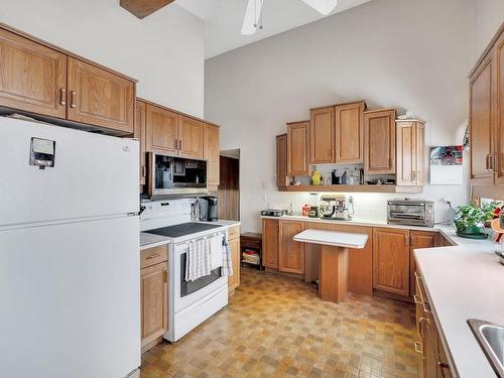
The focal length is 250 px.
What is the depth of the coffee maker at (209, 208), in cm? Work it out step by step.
Opposite edges: (208, 195), (208, 221)
Real span ≈ 33.1 cm
Apparent span = 221 - 195 = 26 px
Distance = focal length · real span / apparent span = 250 · 33.1 / 26 = 318.3 cm
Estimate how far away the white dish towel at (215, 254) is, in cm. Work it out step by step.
Opposite edges: (216, 233), (216, 268)
Real span ≈ 35.9 cm
Apparent span = 268 - 233 = 35 px
Distance = focal length · real span / apparent span = 250 · 35.9 / 35 = 256.4 cm
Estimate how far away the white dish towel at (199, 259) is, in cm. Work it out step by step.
Opposite edges: (198, 238), (198, 279)
Real span ≈ 37.5 cm
Apparent span = 279 - 238 = 41 px
Distance = focal length · real span / apparent span = 250 · 37.5 / 41 = 228.7 cm
